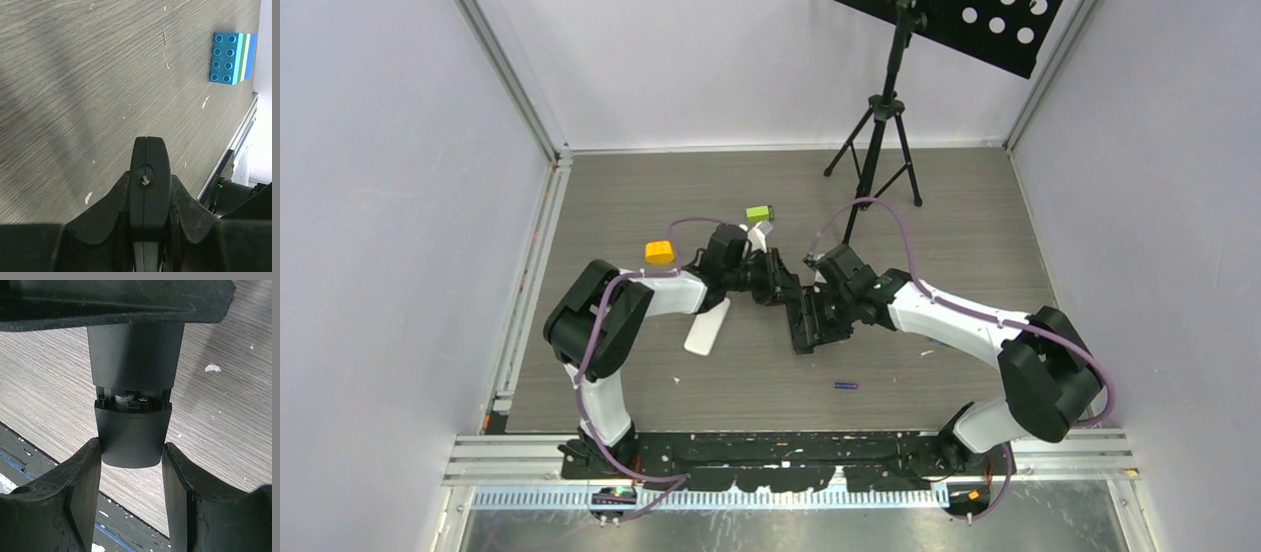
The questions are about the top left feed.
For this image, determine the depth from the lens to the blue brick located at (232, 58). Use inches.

14.0 inches

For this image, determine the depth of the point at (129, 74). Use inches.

9.0 inches

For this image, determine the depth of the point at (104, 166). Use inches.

8.9 inches

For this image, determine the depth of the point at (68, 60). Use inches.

6.8 inches

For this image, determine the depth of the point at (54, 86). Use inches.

6.6 inches

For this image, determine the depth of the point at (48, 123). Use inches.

6.7 inches

